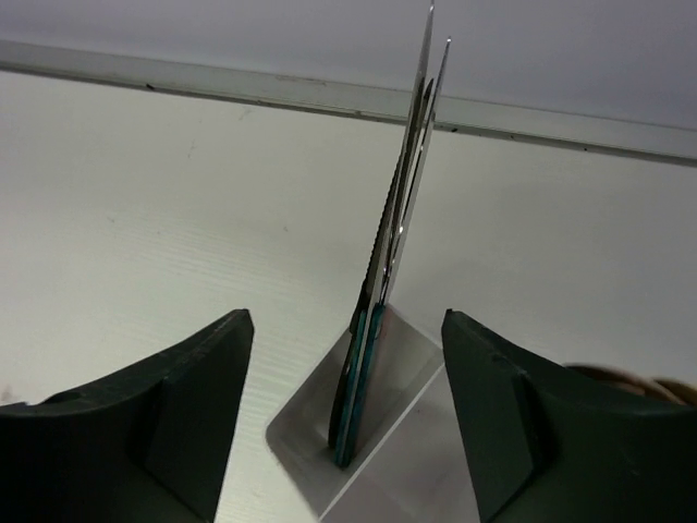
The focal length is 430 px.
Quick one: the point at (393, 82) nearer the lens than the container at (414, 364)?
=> no
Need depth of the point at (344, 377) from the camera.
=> It's roughly 21.7cm from the lens.
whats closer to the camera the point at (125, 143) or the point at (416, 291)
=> The point at (416, 291) is closest.
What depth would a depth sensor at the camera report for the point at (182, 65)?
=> Depth: 35.6cm.
